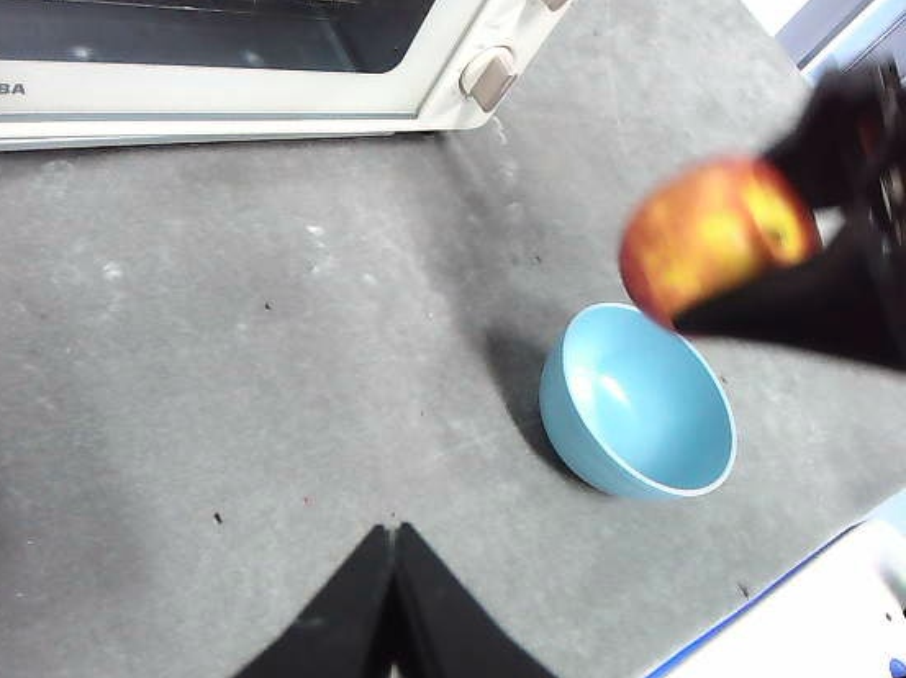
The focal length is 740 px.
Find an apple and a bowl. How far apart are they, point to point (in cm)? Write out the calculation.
Apple: at (729, 220), depth ≈ 28.3 cm
Bowl: at (638, 420), depth ≈ 48.0 cm
Difference in the image plane ≈ 9.5 cm
Depth difference = 48.0 - 28.3 = 19.7 cm
Straight-line distance = √(difference in the image plane² + depth difference²) = √(9.5² + 19.7²) = 21.9 cm
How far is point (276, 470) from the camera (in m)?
0.363
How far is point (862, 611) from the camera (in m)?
0.497
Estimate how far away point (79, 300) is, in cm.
36.3
